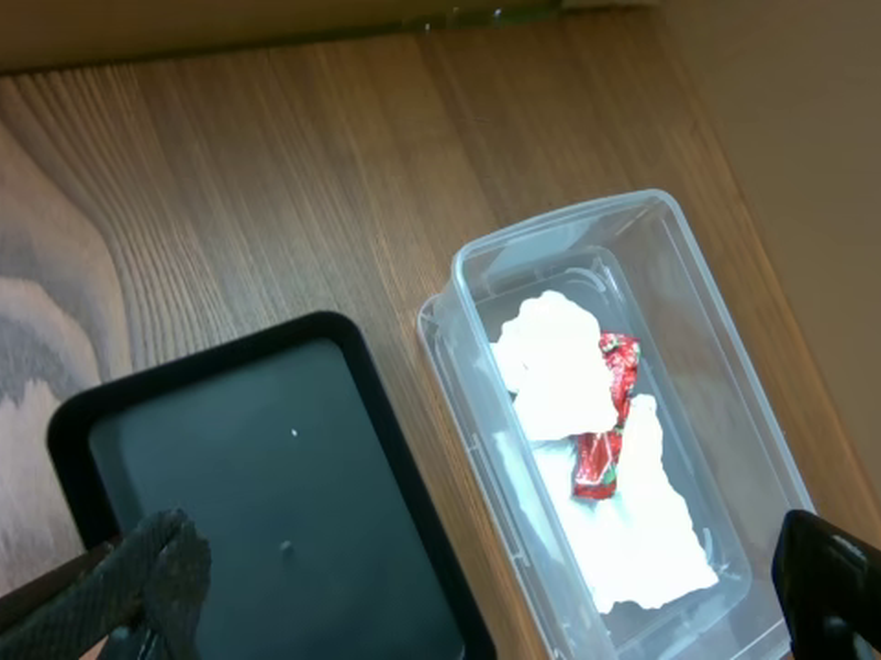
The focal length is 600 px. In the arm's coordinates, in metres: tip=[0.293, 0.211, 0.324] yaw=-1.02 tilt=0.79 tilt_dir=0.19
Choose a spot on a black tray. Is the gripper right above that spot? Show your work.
Black tray: at (246, 437)
Spot straight below the gripper: (321, 504)
Gap right in the image ≈ -0.051 m
Gap up in the image ≈ 0.043 m
Image right, in the arm's axes = (cos(yaw), sin(yaw)) = (cos(-1.02), sin(-1.02)) = (0.523, -0.852)
Image up, in the arm's axes = (-sin(yaw), cos(yaw)) = (0.852, 0.523)
Move = gap right × image right + gap up × image up = -0.051 × (0.523, -0.852) + 0.043 × (0.852, 0.523) = (0.010, 0.066) m
Target = tip + move = (0.293, 0.211) + (0.010, 0.066) = (0.303, 0.277) m
Distance to move = √(0.010² + 0.066²) = 0.067 m
Lined up (within 0.02 m)? 0.067 ≥ 0.02, so no
